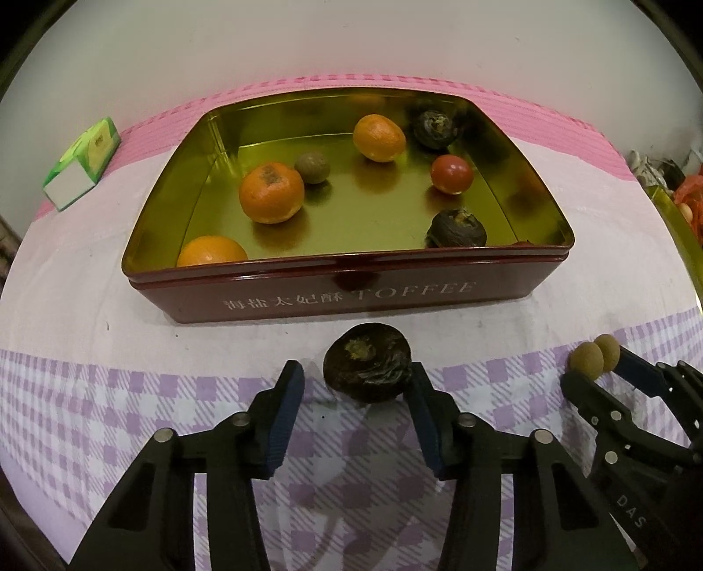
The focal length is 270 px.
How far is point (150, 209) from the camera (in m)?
0.118
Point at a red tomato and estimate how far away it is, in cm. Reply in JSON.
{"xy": [450, 173], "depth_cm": 16.1}
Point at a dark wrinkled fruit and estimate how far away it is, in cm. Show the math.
Location: (367, 363)
Endpoints: (332, 344), (409, 379)
Apparent size = sqrt((409 - 332)**2 + (379 - 344)**2) = 85 px
Physical size ~ 3.4 cm
Distance = focal length * physical size / apparent size = 270 * 3.4 / 85 = 10.8 cm
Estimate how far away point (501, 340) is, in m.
0.134
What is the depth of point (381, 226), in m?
0.167
